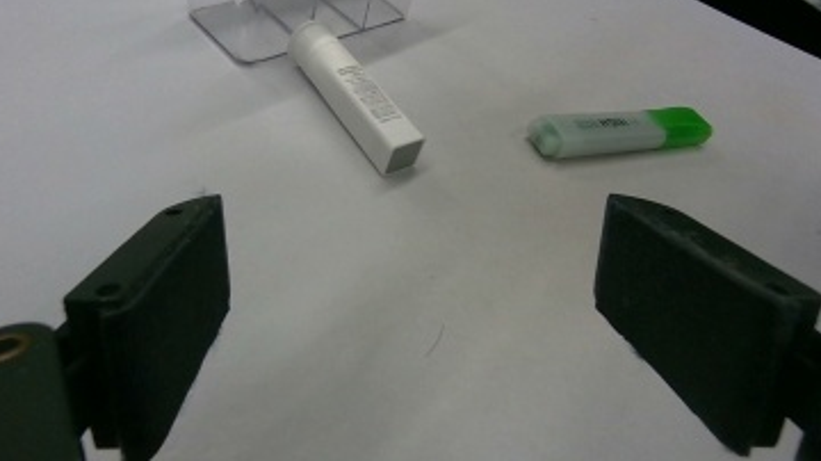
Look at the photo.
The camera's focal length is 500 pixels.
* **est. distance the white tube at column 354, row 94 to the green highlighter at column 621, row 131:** 14.8 cm
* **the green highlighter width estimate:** 2.3 cm
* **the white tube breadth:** 2.2 cm
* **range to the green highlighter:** 26.6 cm
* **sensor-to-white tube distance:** 22.7 cm
